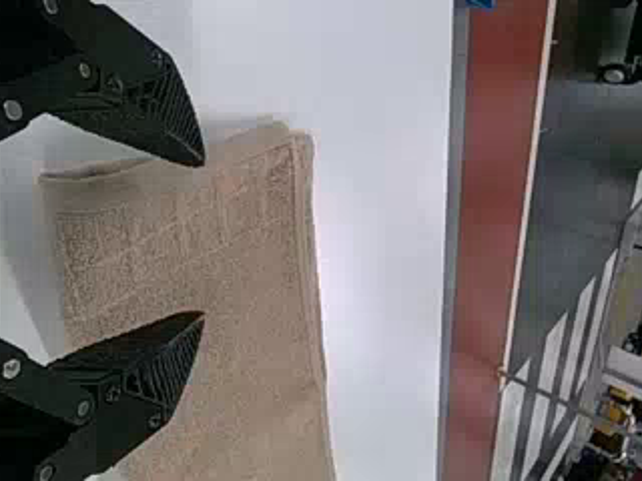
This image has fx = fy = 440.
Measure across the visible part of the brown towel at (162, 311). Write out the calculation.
True size ~ 18.1 cm
Endpoints: (64, 318), (318, 301)
Size in the image = sqrt((318 - 64)**2 + (318 - 301)**2) = 255 px
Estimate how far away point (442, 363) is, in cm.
260.9
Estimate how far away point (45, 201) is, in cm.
21.0
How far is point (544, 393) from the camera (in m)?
3.10
